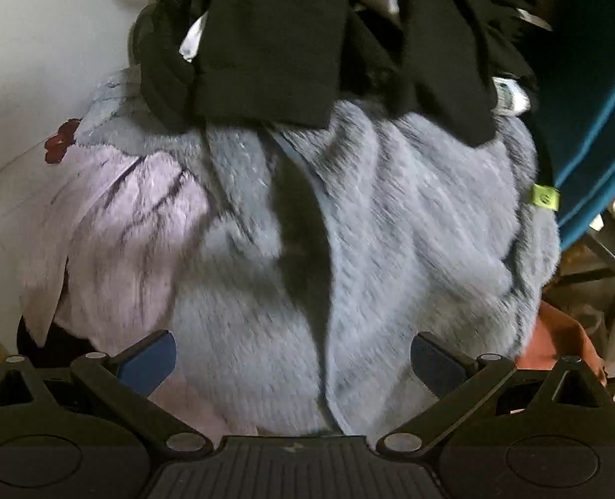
Question: Where in the image do you see the pale pink garment, and how far from the camera (in cm)?
Answer: [117, 225], 29.0 centimeters

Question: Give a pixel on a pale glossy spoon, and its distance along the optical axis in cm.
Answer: not found

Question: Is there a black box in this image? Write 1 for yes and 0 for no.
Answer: 0

Question: The spot at [524, 74] — depth?
Answer: about 24.0 centimeters

